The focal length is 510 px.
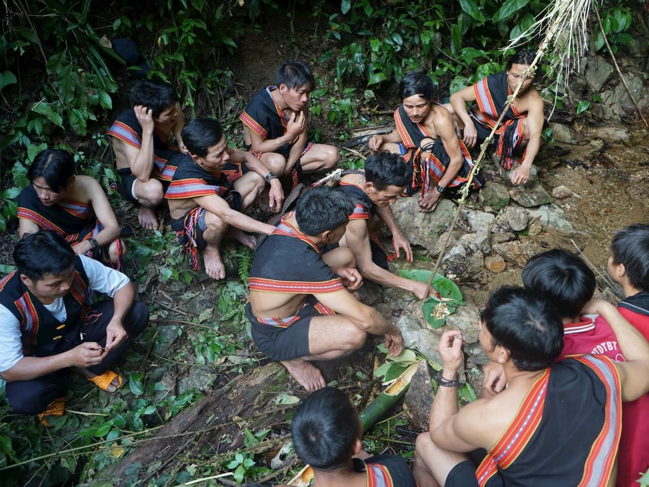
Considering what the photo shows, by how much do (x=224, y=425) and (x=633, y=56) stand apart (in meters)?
7.08

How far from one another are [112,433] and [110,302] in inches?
36.3

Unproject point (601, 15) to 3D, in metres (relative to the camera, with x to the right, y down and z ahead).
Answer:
(3.35, -2.76, 6.20)

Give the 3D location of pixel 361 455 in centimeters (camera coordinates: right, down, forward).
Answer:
(21, 122, 292)

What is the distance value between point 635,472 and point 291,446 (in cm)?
188

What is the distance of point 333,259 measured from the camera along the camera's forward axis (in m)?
3.70

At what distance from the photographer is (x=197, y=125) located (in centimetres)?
406

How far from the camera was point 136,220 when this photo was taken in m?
4.93

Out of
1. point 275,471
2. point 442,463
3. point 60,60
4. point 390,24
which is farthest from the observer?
point 390,24

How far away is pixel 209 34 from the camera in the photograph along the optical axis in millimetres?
5588

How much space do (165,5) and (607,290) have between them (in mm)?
5060

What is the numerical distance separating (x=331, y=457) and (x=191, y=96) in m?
4.50

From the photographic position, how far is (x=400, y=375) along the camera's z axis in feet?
11.5

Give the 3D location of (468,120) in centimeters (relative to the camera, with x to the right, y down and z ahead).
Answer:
(146, -124, 518)

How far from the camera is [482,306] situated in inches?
165

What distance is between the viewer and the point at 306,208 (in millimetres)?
3182

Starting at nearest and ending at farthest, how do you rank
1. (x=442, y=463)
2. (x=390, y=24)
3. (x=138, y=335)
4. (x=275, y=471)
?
(x=442, y=463) → (x=275, y=471) → (x=138, y=335) → (x=390, y=24)

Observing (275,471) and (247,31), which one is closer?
(275,471)

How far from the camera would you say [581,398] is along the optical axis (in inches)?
86.2

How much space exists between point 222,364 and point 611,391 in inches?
105

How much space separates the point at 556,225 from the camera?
5026mm

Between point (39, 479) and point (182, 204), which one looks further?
point (182, 204)

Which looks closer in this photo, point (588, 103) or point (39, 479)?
point (39, 479)
